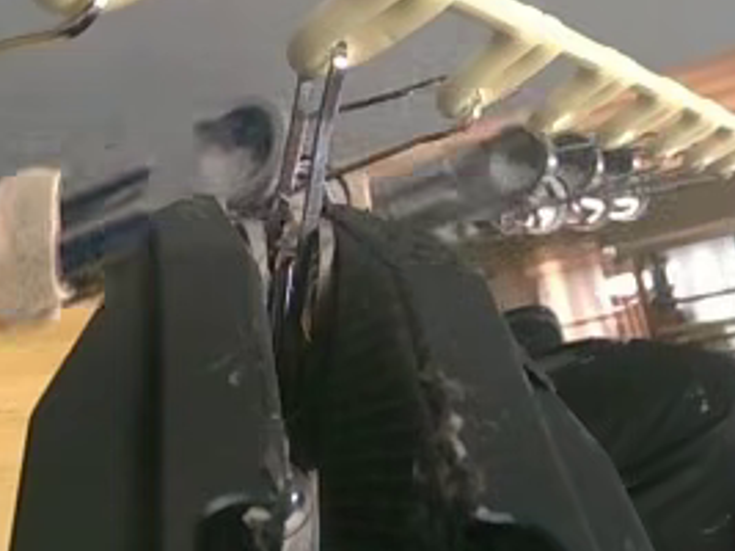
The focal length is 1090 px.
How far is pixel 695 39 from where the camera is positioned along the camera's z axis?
0.507 m

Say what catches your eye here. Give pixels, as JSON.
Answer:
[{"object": "small metal clip", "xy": [293, 141]}]

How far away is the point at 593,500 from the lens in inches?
2.81

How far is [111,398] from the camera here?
6.9 cm

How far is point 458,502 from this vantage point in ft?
0.215

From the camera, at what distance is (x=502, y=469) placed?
0.222ft

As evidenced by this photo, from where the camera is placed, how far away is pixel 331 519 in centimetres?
8.0

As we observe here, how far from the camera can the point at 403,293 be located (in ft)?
0.258
